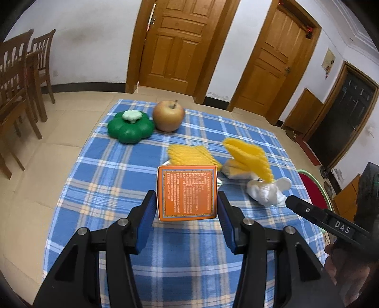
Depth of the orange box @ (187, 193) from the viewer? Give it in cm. 10.7 cm or so.
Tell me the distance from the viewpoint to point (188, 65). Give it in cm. 158.3 cm from the camera.
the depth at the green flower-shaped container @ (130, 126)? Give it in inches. I'd estimate 10.0 in.
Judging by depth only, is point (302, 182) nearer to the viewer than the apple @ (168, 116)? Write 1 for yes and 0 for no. 0
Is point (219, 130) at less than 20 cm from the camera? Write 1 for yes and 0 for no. 0
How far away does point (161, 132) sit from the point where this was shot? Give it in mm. I'd estimate 306 mm.
